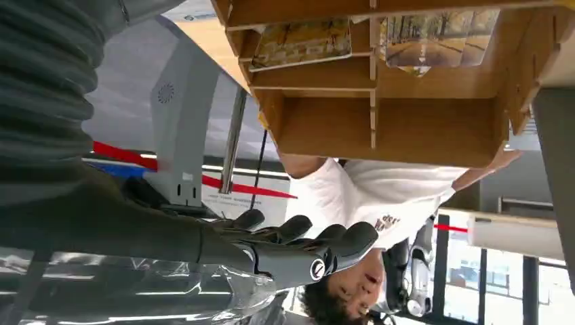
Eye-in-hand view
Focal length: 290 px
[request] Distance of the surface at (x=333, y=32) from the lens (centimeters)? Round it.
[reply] Depth: 16 cm.
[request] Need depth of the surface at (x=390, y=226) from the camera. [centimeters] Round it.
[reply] Estimated at 81 cm.
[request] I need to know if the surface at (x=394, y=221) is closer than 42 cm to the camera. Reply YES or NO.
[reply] NO.
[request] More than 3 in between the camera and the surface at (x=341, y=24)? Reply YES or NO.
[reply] YES.
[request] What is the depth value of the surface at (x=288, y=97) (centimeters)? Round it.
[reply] Somewhere near 32 cm.
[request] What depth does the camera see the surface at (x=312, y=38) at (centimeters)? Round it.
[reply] The depth is 16 cm.
